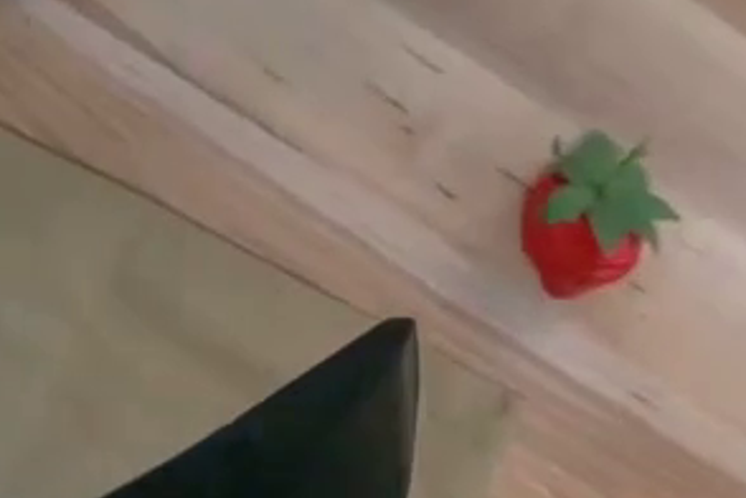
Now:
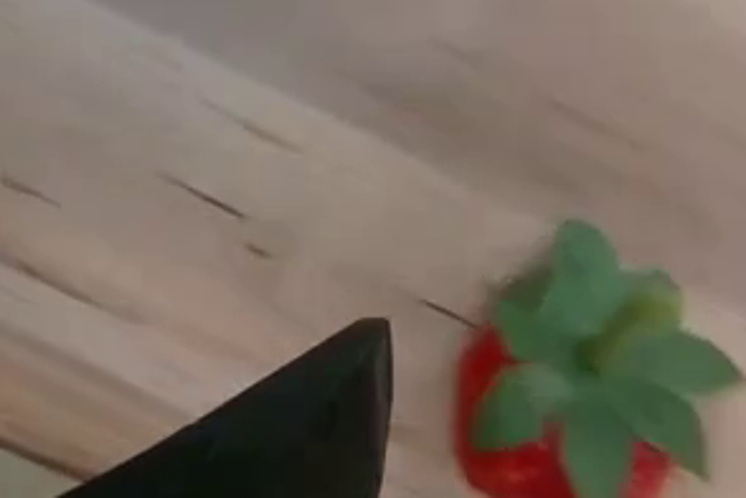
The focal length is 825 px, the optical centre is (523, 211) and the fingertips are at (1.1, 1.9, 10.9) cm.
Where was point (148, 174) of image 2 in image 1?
[353, 78]
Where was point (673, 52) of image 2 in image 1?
[660, 43]
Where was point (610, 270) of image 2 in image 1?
[613, 158]
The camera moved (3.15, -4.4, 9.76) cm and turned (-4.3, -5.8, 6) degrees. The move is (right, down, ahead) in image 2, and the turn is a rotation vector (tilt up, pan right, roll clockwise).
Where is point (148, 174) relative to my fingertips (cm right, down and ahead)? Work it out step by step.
In image 1: (353, 78)
Lens distortion: small
Corrected for the turn = (353, 78) rotated by (4.3, 5.8, -6) degrees = (421, 31)
Shift in x = 421 - 148 = 273 px
Pixels from centre = 421 - 523 = -102 px
Depth = (focal length · move right - pixels from centre · move ahead) / shift = (825 · 3.15 - (-102) · 9.76) / 273 = (2598.75 - (-995.52)) / 273 = 3594.27 / 273 = 13.2 cm
Right of the camera = (x - centre x) · depth / focal length = (148 - 523) · 13.2 / 825 = -6.0 cm
Down from the camera = (y - centre y) · depth / focal length = (174 - 211) · 13.2 / 825 = -0.6 cm
Offset = (right, down, depth) - fingertips = (-6.0, -0.6, 13.2) - (1.1, 1.9, 10.9) = (-7.1, -2.5, 2.3) cm
If I closed now, would that point be between the fingertips? no
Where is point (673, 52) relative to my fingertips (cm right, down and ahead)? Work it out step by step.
In image 1: (660, 43)
Lens distortion: small
Corrected for the turn = (660, 43) rotated by (4.3, 5.8, -6) degrees = (728, -45)
Shift in y = -45 - 52 = -97 px
Pixels from centre = -45 - 211 = -256 px
Depth = (focal length · move down - pixels from centre · move ahead) / shift = (825 · (-4.4) - (-256) · 9.76) / (-97) = (-3630 - (-2498.56)) / (-97) = -1131.44 / (-97) = 11.7 cm
Right of the camera = (x - centre x) · depth / focal length = (673 - 523) · 11.7 / 825 = 2.1 cm
Down from the camera = (y - centre y) · depth / focal length = (52 - 211) · 11.7 / 825 = -2.3 cm
Offset = (right, down, depth) - fingertips = (2.1, -2.3, 11.7) - (1.1, 1.9, 10.9) = (1.0, -4.2, 0.8) cm
If I closed now, would that point be between the fingertips? no
